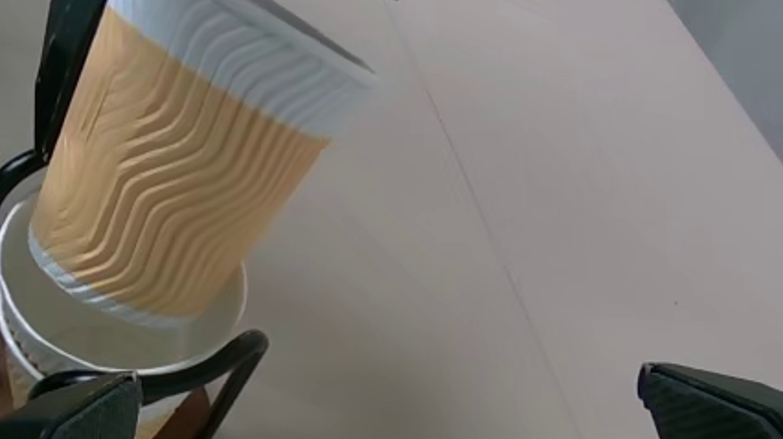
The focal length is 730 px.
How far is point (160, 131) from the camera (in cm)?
16.8
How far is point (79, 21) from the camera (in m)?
0.181
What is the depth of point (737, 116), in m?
0.671
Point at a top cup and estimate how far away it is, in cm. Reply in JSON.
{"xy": [208, 101], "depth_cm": 16.3}
